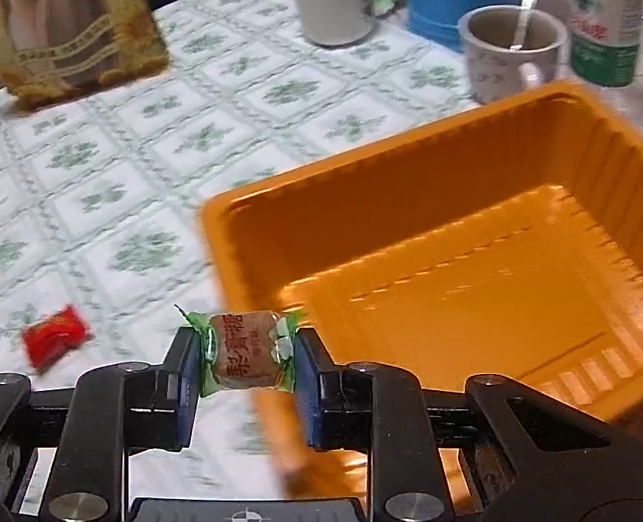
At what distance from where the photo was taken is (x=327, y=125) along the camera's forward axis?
0.476 m

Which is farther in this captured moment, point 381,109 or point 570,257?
point 381,109

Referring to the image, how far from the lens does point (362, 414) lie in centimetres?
9.6

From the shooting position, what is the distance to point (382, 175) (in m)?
0.348

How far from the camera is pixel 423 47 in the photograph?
1.769 feet

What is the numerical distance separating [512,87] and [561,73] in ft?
0.220

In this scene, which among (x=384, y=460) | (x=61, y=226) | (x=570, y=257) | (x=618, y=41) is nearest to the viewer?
(x=384, y=460)

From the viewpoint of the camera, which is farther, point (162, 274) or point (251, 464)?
point (162, 274)

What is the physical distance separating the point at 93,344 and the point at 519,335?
264 millimetres

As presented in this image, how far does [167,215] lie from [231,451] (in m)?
0.203

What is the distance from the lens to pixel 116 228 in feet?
1.392

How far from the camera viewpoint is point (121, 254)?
0.404m

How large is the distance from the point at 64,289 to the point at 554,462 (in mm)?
383

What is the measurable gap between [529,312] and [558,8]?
0.440 meters

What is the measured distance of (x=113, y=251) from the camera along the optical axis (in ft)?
1.333

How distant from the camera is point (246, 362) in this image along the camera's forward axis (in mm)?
129

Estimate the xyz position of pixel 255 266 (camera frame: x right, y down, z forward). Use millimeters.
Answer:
(-39, 3, 341)

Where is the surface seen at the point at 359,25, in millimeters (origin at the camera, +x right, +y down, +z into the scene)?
(44, -239, 556)

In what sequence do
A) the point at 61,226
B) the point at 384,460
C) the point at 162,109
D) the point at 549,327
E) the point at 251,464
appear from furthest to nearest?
the point at 162,109 → the point at 61,226 → the point at 549,327 → the point at 251,464 → the point at 384,460

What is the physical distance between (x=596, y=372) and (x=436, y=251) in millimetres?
131

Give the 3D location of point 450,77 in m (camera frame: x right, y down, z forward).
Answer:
(0.121, -0.165, 0.501)

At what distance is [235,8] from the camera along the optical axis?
0.679 meters

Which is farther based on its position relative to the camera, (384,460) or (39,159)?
(39,159)
